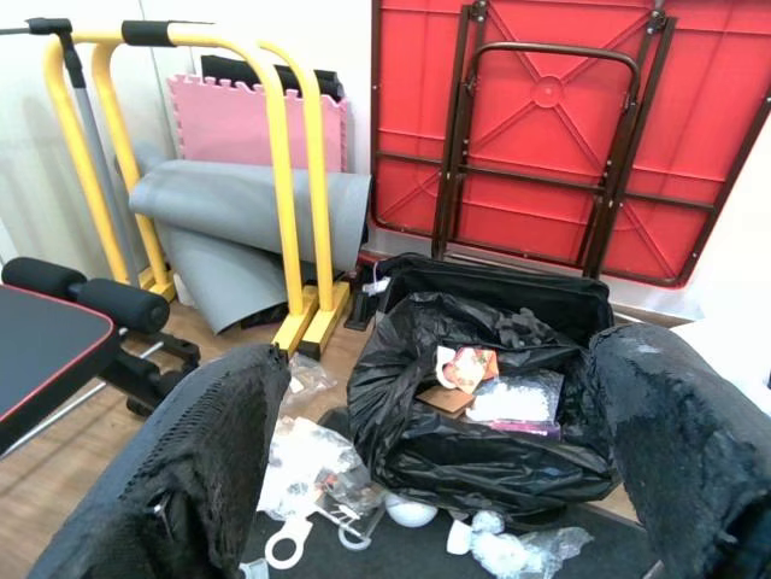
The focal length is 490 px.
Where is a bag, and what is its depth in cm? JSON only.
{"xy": [442, 461], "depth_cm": 89.1}
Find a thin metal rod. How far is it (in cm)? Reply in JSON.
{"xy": [157, 346], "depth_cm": 120.0}
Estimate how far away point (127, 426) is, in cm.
109.2
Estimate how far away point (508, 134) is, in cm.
119.6
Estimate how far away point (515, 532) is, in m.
0.879
